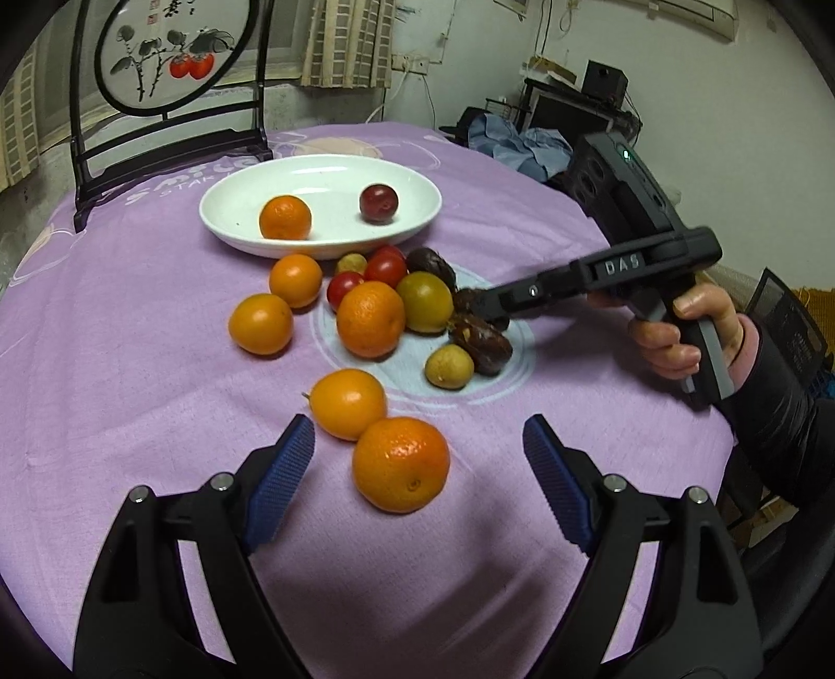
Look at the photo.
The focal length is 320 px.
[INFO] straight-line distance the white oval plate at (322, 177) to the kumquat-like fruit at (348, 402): 348 mm
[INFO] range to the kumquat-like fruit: 141 mm
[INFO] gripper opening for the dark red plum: 37 mm
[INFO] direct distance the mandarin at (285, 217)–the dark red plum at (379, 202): 96 mm
